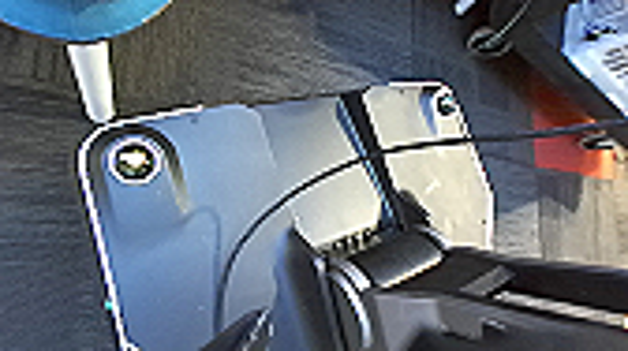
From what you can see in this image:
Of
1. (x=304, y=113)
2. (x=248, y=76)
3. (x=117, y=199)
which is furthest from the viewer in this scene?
(x=248, y=76)

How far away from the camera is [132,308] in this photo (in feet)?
1.224

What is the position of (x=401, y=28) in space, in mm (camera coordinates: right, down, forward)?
(285, -487, 1035)

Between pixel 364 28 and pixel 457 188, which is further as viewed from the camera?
pixel 364 28

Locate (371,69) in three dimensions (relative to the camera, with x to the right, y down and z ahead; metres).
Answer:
(0.179, -0.333, 0.960)

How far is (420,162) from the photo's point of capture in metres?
0.606

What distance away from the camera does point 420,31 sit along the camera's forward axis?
3.514 ft

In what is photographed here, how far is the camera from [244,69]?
0.791m

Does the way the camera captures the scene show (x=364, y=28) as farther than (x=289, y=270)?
Yes

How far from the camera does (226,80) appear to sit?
30.14 inches

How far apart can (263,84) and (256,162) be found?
1.322 feet

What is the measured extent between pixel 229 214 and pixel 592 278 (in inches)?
15.33

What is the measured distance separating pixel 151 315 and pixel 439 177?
0.509 meters

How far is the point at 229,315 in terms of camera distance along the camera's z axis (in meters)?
0.426

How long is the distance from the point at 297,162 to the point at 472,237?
14.18 inches

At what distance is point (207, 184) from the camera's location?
42.9 centimetres

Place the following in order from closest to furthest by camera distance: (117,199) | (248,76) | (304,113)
(117,199) → (304,113) → (248,76)

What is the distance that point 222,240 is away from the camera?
0.420m

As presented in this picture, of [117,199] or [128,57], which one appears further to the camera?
[128,57]

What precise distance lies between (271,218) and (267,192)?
37mm

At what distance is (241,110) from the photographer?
1.559ft

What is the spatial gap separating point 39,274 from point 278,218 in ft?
1.461

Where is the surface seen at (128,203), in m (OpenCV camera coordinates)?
(-0.208, 0.021, 0.385)
